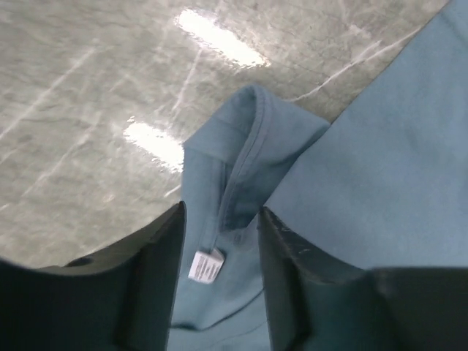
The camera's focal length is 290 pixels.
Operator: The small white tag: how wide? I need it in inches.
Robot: 0.8 inches.
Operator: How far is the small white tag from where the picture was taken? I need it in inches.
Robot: 8.2 inches.
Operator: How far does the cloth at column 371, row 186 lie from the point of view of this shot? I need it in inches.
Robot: 7.4 inches.
